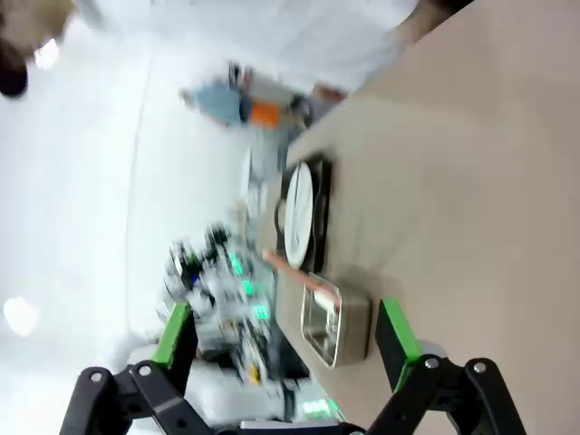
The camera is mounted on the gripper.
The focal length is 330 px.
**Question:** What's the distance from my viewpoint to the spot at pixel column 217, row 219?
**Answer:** Relative to the camera, the spot at pixel column 217, row 219 sits at a depth of 4.45 m.

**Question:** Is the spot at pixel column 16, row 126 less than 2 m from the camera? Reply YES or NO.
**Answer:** NO

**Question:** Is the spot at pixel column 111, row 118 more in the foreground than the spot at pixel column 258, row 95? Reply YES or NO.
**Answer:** YES

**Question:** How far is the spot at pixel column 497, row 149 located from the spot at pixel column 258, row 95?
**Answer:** The actual distance between the spot at pixel column 497, row 149 and the spot at pixel column 258, row 95 is close to 4.53 m.

